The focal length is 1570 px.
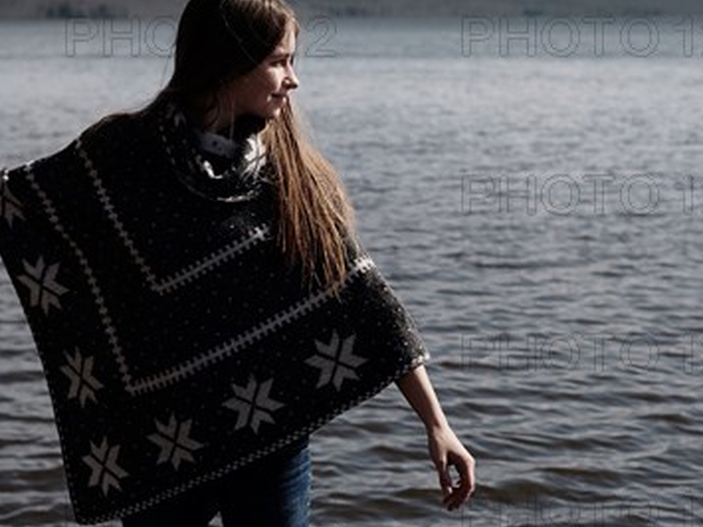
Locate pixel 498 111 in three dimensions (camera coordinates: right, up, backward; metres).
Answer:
(3.52, 3.64, -37.96)

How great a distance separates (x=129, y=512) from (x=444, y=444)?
0.73m

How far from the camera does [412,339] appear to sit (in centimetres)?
354

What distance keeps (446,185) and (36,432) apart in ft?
43.0

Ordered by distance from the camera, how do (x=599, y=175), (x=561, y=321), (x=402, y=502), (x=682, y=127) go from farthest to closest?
(x=682, y=127)
(x=599, y=175)
(x=561, y=321)
(x=402, y=502)

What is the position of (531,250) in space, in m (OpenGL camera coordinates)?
(1.79, 0.13, -15.73)

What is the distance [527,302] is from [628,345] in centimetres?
183

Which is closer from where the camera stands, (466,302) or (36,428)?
(36,428)

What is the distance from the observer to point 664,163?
999 inches

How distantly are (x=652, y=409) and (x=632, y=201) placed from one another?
10.7 metres

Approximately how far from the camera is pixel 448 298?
43.2ft

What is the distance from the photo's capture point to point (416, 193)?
2072 centimetres

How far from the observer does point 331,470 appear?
8.34 metres

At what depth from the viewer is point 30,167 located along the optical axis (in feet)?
11.1

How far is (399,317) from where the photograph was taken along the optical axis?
11.6 feet

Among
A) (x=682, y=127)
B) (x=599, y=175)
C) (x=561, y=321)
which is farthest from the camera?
(x=682, y=127)

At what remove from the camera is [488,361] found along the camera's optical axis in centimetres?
1073

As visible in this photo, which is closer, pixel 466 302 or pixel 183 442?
pixel 183 442

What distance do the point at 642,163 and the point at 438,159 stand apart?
10.5 ft

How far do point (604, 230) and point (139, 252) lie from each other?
14131 mm

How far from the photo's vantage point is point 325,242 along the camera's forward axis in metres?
3.42

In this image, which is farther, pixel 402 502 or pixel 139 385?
pixel 402 502

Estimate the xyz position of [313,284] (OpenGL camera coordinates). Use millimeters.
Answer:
(-83, -46, -3468)
